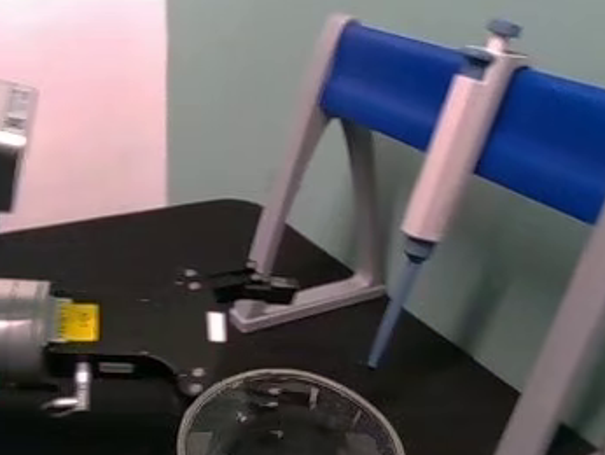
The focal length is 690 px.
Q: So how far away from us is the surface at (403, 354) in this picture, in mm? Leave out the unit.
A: 613
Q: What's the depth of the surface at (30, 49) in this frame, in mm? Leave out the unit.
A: 968
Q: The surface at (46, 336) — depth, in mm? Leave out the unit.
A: 352
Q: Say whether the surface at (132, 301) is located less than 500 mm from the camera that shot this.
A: Yes.
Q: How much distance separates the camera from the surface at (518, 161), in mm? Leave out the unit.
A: 418
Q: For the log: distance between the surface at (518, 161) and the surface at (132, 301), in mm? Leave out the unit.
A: 240
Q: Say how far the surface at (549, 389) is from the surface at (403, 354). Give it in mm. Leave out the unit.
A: 231
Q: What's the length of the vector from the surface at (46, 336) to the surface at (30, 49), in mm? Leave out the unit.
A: 738
